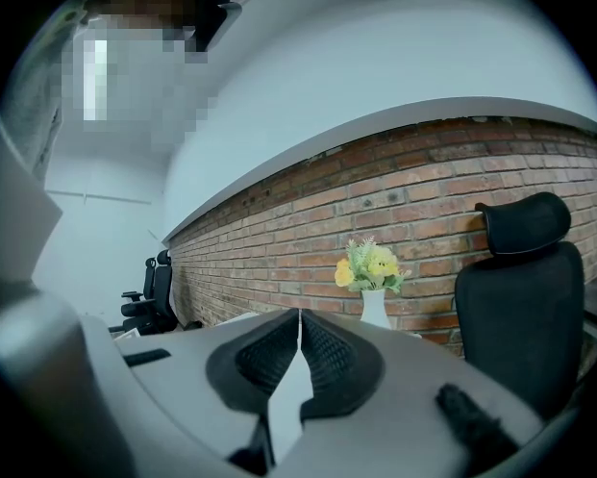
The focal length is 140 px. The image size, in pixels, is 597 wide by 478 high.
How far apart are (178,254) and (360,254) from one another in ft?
7.601

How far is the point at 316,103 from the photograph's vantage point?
420mm

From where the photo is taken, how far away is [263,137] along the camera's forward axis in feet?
1.830

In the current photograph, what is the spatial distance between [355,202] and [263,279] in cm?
55.7

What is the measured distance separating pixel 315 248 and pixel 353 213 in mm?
196

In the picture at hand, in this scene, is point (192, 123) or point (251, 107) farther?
point (192, 123)

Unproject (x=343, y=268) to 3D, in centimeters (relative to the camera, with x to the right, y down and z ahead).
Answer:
(10.2, 6.7, 31.8)

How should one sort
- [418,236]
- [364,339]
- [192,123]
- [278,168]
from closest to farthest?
[364,339]
[418,236]
[278,168]
[192,123]

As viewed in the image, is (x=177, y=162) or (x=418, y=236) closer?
(x=418, y=236)

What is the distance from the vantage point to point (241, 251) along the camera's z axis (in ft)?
2.723

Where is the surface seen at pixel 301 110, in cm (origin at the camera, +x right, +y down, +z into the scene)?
(1.1, -49.9, 45.5)

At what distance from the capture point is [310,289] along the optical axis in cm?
57.2

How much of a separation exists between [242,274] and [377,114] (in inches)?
37.47

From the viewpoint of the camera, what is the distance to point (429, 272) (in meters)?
0.354

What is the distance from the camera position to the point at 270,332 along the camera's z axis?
0.075 metres

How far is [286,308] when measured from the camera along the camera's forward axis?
2.098ft

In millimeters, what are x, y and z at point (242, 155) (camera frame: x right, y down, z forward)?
(-276, -415, 638)

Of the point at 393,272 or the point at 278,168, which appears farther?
the point at 278,168

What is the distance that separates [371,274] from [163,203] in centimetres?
320.0

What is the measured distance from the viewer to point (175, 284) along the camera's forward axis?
6.167 ft

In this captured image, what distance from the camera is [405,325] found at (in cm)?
37.7

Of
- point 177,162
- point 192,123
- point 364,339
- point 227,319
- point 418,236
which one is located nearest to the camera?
point 364,339

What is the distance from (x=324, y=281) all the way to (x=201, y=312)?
1.405m
